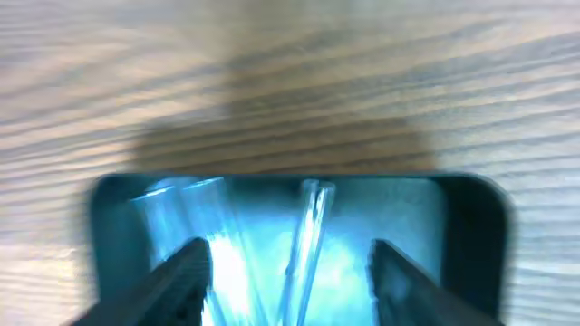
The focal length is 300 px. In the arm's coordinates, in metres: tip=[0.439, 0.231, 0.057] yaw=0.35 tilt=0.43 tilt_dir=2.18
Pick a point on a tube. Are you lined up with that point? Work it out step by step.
Tube: at (306, 225)
Spot straight below the gripper: (304, 211)
Gap right in the image: about 0.001 m
Gap up in the image: about -0.008 m
Image right, in the arm's axes = (cos(yaw), sin(yaw)) = (cos(0.35), sin(0.35)) = (0.939, 0.343)
Image up, in the arm's axes = (-sin(yaw), cos(yaw)) = (-0.343, 0.939)
Move = gap right * image right + gap up * image up = 0.001 * (0.939, 0.343) + (-0.008) * (-0.343, 0.939) = (0.004, -0.007) m
Target = tip + move = (0.439, 0.231) + (0.004, -0.007) = (0.443, 0.224) m
Distance to move = sqrt(0.004^2 + (-0.007)^2) = 0.008 m
Lined up (within 0.02 m)? 0.008 < 0.02, so yes
